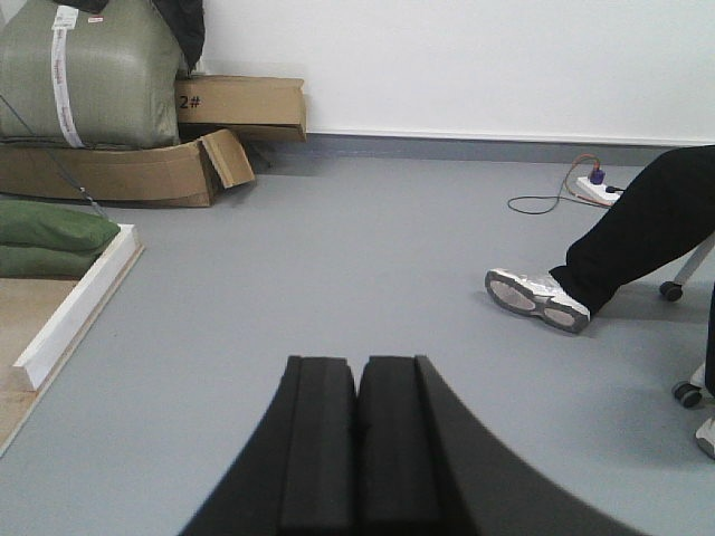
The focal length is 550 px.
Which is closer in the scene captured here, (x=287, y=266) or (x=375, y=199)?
(x=287, y=266)

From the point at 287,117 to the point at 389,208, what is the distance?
1.741ft

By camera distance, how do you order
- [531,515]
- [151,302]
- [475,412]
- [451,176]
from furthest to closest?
[451,176], [151,302], [475,412], [531,515]

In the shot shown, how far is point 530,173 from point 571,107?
0.325 m

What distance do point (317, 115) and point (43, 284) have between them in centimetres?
133.6

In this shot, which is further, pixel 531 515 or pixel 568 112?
pixel 568 112

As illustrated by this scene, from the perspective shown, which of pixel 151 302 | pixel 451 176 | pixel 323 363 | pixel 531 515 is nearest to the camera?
pixel 531 515

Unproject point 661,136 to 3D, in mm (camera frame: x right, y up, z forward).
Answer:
(1341, 501, 2466)

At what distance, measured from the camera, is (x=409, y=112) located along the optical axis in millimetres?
2463

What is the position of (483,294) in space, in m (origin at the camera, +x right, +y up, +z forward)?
(0.379, -0.133, 1.675)

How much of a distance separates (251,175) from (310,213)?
33.6 centimetres

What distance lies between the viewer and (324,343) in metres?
1.466

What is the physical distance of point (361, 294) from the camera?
165.9 cm

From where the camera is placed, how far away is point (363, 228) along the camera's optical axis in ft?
6.573

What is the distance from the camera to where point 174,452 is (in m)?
1.165

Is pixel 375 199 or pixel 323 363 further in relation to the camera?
pixel 375 199

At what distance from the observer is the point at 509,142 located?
2502 millimetres

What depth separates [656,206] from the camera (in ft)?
4.282

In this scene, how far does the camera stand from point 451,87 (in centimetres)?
239.0

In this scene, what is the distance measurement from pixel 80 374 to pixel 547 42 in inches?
80.68

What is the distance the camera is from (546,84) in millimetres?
2361

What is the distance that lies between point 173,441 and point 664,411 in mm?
1108

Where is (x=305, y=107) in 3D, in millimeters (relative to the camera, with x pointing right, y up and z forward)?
(-229, 635, 2472)
